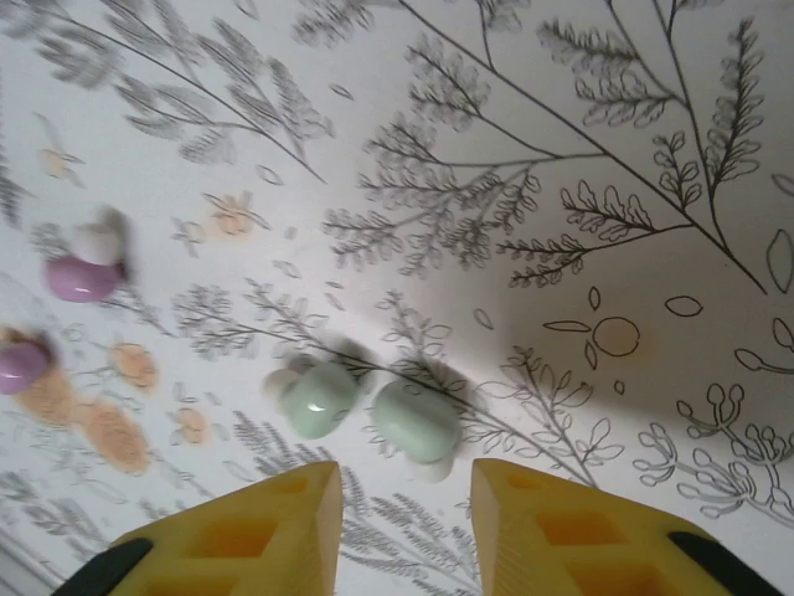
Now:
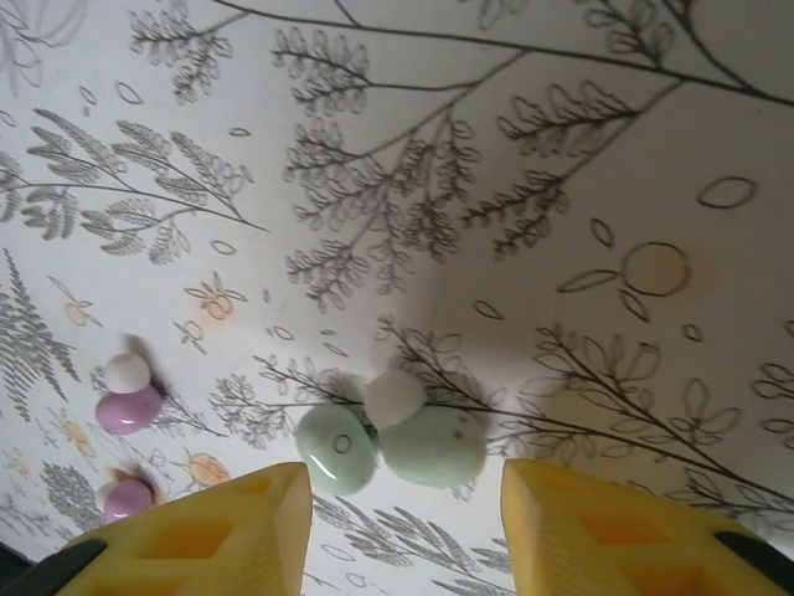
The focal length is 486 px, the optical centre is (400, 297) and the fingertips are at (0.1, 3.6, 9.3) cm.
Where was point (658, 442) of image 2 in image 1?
[560, 454]
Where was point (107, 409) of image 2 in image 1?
[64, 272]
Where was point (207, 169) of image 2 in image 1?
[291, 105]
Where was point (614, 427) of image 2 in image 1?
[534, 435]
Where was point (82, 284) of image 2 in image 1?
[80, 140]
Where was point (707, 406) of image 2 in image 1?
[605, 439]
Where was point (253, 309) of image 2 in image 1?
[270, 239]
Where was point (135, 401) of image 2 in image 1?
[98, 275]
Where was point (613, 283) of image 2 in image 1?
[584, 334]
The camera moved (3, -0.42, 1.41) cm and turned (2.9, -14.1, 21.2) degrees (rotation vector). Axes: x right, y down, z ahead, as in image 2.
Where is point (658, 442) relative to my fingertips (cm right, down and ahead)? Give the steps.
Same point in image 1: (560, 454)
Lens distortion: small
Without the rotation = (560, 454) rotated by (-2.9, 14.1, -21.2) degrees = (770, 401)
Disparity in x = 770 − 658 = 112 px
Pixels from centre = 770 − 400 = 370 px
Depth = (focal length × move right − pixels from centre × move ahead) ÷ disparity = (486 × 3 − 370 × 1.41) ÷ 112 = (1458 − 521.7) ÷ 112 = 936.3 ÷ 112 = 8.4 cm
Right of the camera = (x − centre x) × depth ÷ focal length = (658 − 400) × 8.4 ÷ 486 = 4.5 cm
Down from the camera = (y − centre y) × depth ÷ focal length = (442 − 297) × 8.4 ÷ 486 = 2.5 cm
Offset = (right, down, depth) − fingertips = (4.5, 2.5, 8.4) − (0.1, 3.6, 9.3) = (4.4, -1.1, -0.9) cm
Between the fingers? maybe
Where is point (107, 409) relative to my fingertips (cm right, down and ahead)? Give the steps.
Same point in image 1: (64, 272)
Lens distortion: small
Without the rotation = (64, 272) rotated by (-2.9, 14.1, -21.2) degrees = (230, 386)
Disparity in x = 230 − 107 = 123 px
Pixels from centre = 230 − 400 = -170 px
Depth = (focal length × move right − pixels from centre × move ahead) ÷ disparity = (486 × 3 − (-170) × 1.41) ÷ 123 = (1458 − (-239.7)) ÷ 123 = 1697.7 ÷ 123 = 13.8 cm
Right of the camera = (x − centre x) × depth ÷ focal length = (107 − 400) × 13.8 ÷ 486 = -8.3 cm
Down from the camera = (y − centre y) × depth ÷ focal length = (409 − 297) × 13.8 ÷ 486 = 3.2 cm
Offset = (right, down, depth) − fingertips = (-8.3, 3.2, 13.8) − (0.1, 3.6, 9.3) = (-8.4, -0.4, 4.5) cm
Between the fingers? no
